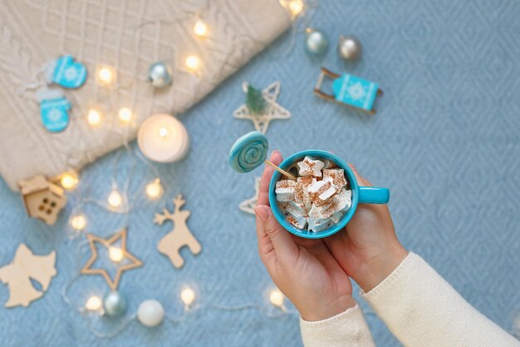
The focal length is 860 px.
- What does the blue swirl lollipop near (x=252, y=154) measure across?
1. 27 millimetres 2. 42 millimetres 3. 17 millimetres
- 2. 42 millimetres
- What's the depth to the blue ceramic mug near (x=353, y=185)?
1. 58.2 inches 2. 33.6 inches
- 2. 33.6 inches
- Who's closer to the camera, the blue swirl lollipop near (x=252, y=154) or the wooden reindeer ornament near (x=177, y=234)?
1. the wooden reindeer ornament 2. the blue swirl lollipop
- 2. the blue swirl lollipop
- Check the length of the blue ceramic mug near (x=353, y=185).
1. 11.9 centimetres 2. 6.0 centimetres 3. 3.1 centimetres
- 1. 11.9 centimetres
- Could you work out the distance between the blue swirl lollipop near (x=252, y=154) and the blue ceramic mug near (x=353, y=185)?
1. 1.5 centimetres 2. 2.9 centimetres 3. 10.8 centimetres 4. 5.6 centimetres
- 3. 10.8 centimetres
